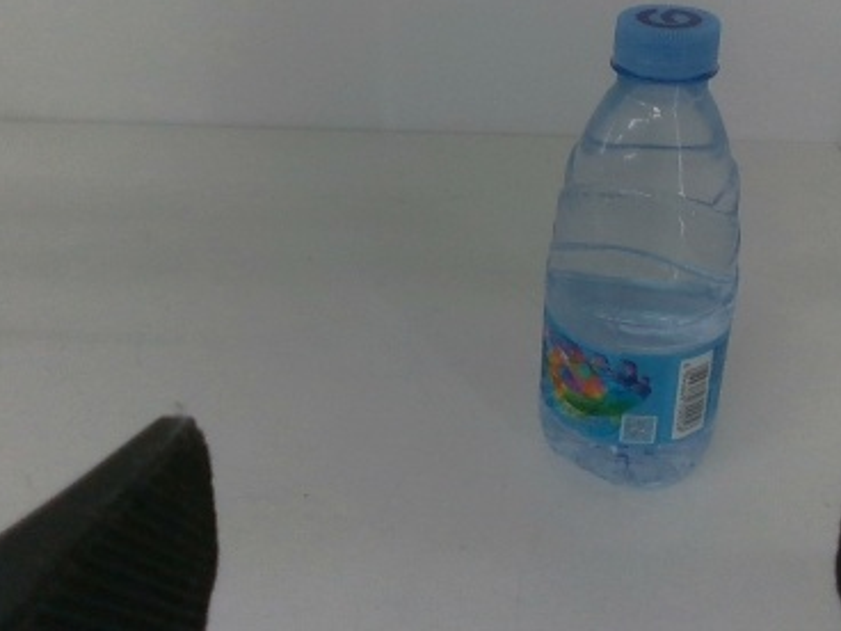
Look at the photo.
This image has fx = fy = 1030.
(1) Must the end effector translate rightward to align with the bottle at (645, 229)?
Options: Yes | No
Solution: Yes
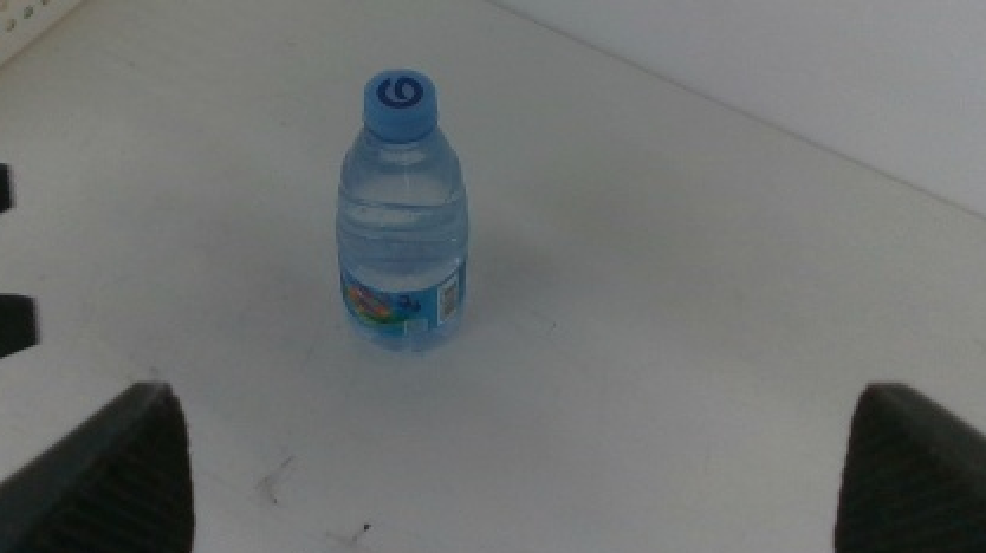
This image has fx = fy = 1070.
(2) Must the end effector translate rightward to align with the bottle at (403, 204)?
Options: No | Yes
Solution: No
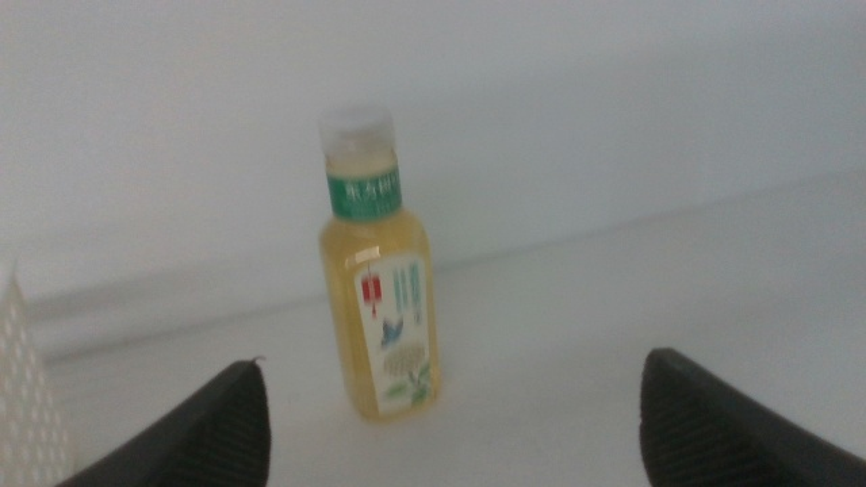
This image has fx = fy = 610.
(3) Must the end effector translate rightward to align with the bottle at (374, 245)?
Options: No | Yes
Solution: No
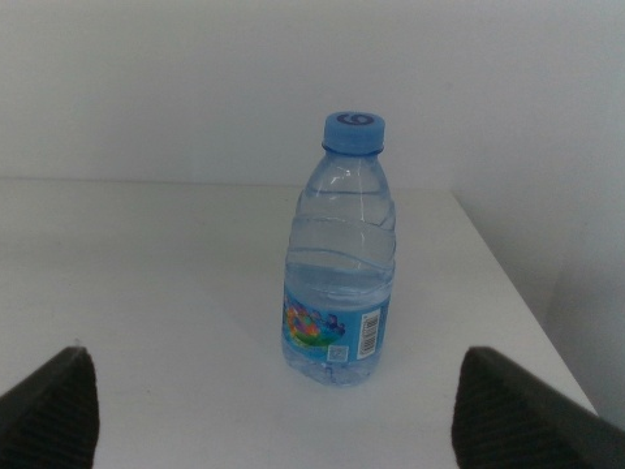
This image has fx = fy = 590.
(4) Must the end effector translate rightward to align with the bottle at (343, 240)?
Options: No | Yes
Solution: Yes
